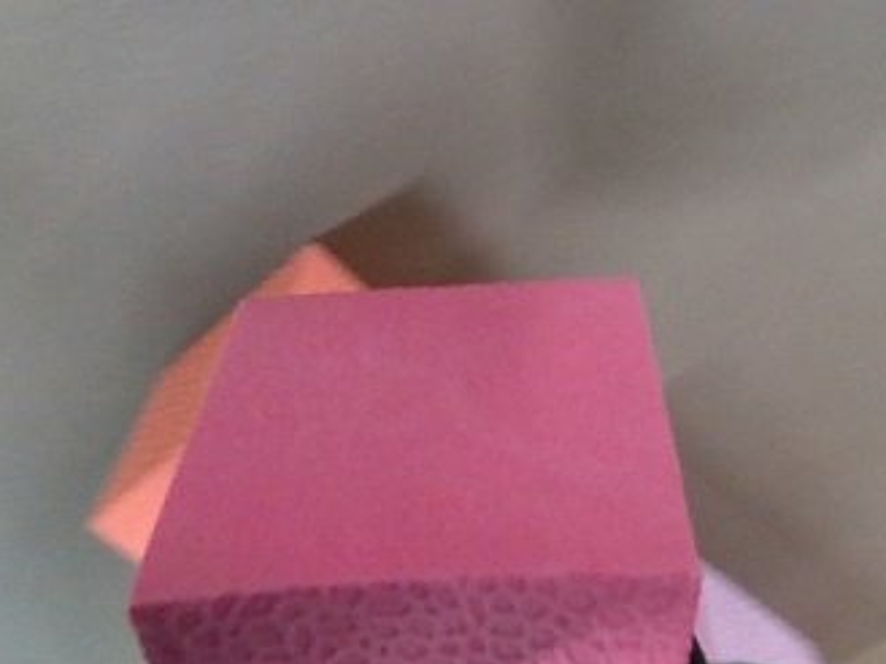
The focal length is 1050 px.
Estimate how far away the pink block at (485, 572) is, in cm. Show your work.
Physical size ≈ 5.9 cm
Edge pixels: (141, 572), (698, 572)
Size in pixels = 698 - 141 = 557 px
Depth = focal length * physical size / size in pixels = 1050 * 5.9 / 557 = 11.1 cm
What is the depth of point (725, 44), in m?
0.243
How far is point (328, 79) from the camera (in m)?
0.246
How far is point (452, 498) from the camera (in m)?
0.117
